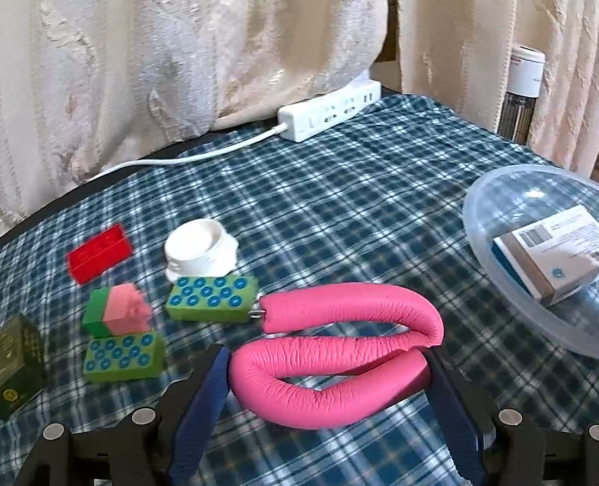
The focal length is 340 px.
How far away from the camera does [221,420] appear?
0.169 metres

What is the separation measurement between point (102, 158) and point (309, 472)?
45.7cm

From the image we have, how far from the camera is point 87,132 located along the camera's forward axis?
368mm

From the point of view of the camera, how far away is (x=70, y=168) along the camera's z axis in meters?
0.386

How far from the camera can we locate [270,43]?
0.431 metres

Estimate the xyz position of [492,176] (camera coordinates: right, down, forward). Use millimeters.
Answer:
(174, -63, 265)

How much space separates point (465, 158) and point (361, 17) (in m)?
0.217

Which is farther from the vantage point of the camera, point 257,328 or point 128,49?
point 128,49

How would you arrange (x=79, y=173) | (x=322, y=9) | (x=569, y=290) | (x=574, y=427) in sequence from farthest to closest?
1. (x=79, y=173)
2. (x=322, y=9)
3. (x=569, y=290)
4. (x=574, y=427)

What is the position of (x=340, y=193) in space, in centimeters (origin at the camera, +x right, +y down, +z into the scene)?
(3.9, -4.9, 32.1)

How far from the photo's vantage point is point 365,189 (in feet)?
1.045

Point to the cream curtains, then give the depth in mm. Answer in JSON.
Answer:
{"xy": [162, 34], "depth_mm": 293}

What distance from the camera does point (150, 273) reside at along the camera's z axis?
0.875 feet

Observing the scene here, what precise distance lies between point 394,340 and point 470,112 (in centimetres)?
58.4

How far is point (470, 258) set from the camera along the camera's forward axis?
23.8cm

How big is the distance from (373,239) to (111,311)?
20.4 cm

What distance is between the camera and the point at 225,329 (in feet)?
0.710

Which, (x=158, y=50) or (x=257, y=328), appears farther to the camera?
(x=158, y=50)

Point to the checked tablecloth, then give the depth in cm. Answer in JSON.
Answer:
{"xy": [325, 229], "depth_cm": 28.2}
